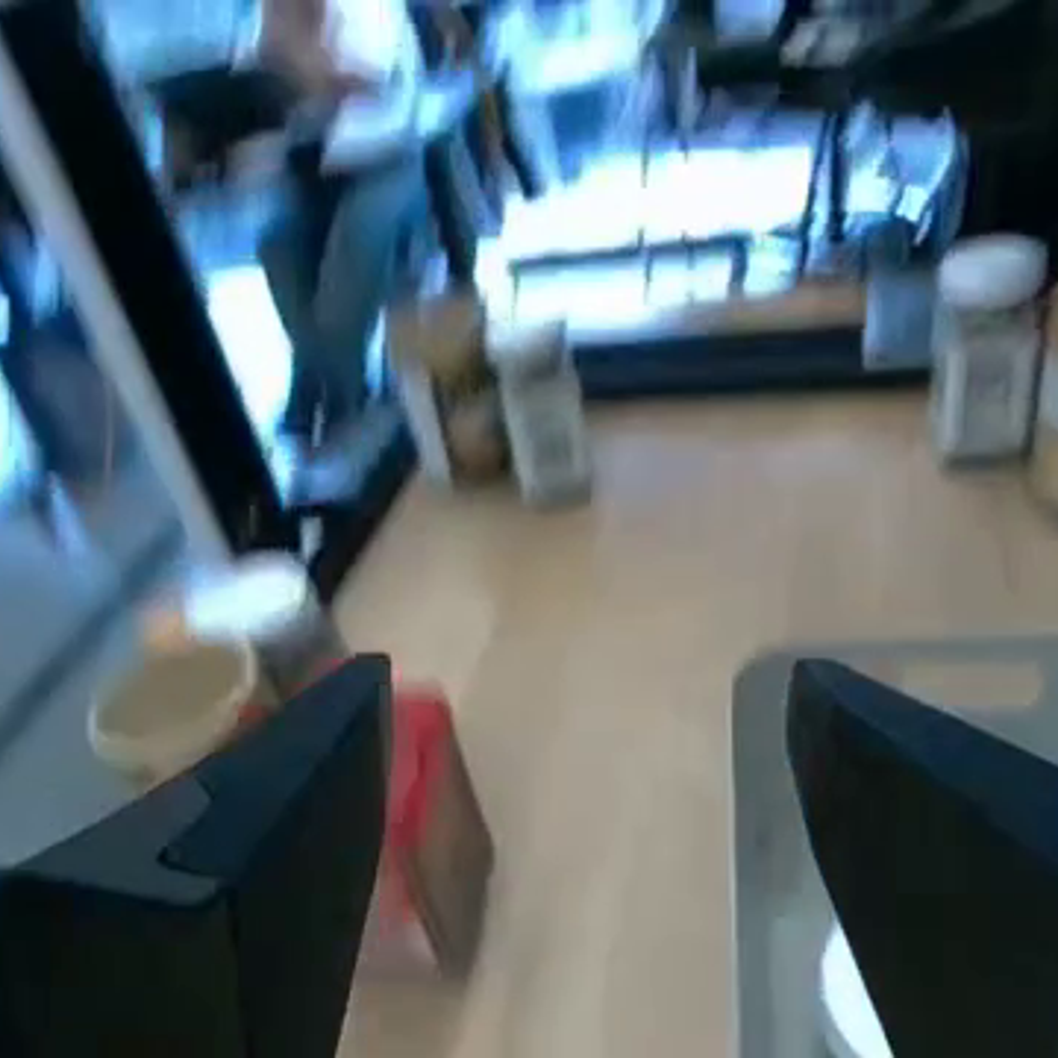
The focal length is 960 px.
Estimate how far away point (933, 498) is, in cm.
48.9
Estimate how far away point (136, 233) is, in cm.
120.5
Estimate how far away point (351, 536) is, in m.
0.557
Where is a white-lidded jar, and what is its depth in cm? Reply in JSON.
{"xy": [991, 274], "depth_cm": 44.2}
